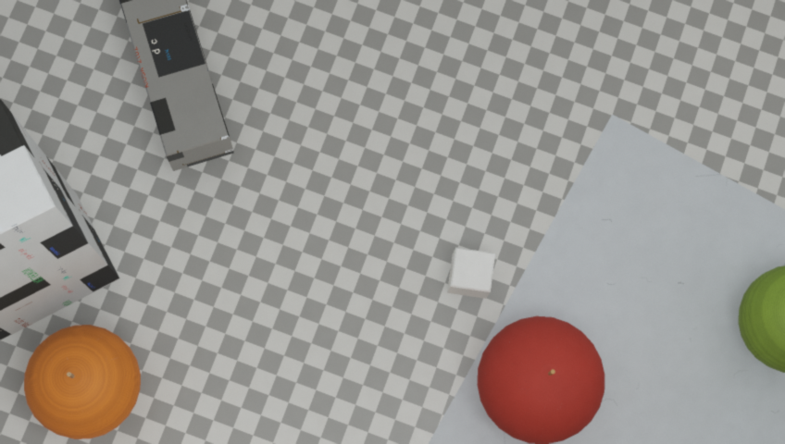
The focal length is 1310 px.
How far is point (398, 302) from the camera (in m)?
0.836
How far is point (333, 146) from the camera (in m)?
0.857
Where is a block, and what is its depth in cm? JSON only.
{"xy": [471, 273], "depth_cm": 81.7}
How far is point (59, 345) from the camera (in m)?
0.764
